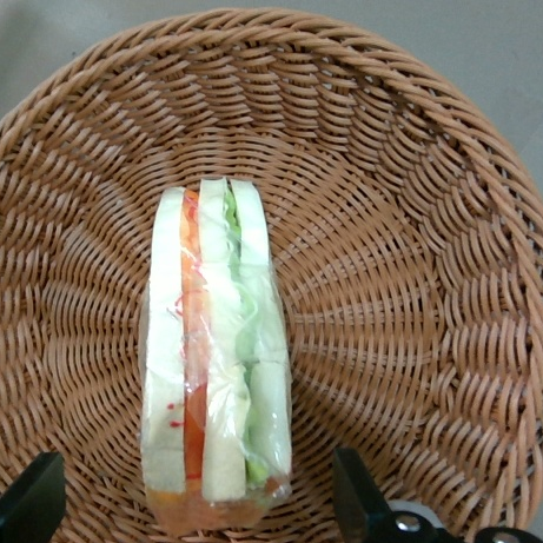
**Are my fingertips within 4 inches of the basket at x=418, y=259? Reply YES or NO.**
NO

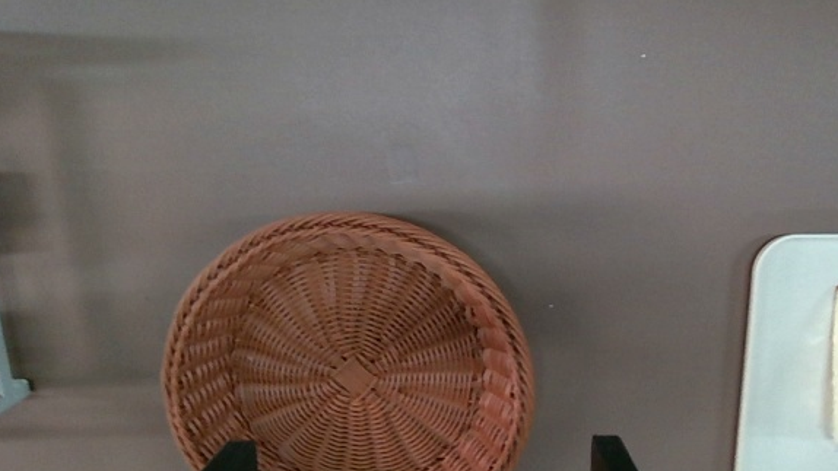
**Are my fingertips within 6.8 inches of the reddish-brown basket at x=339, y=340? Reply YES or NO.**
NO

